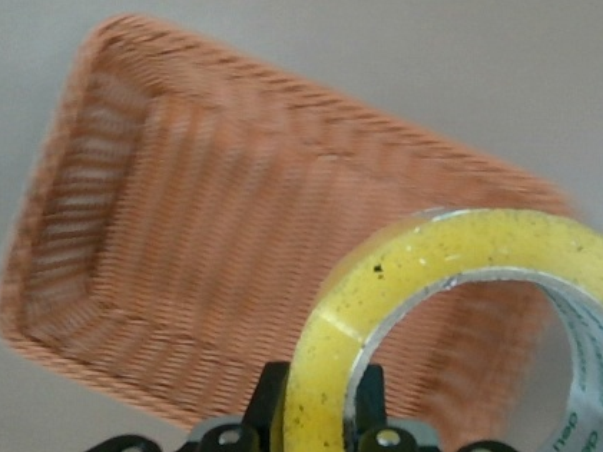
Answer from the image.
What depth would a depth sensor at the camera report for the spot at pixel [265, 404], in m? About 0.15 metres.
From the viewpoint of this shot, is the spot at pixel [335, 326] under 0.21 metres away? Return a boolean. True
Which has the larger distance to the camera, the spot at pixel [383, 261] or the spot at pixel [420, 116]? It's the spot at pixel [420, 116].
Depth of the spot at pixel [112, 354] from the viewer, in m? Somewhere near 0.42 metres.
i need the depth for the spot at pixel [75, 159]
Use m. Roughly 0.40 metres.
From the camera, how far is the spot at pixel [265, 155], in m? I'd say 0.42 metres.
